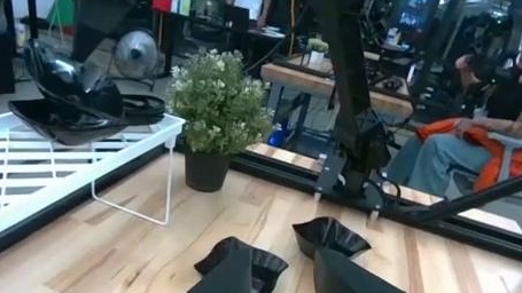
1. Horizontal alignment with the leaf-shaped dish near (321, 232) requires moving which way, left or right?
right
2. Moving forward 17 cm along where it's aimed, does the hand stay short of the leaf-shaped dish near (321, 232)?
yes
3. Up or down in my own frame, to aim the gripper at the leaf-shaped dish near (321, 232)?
down
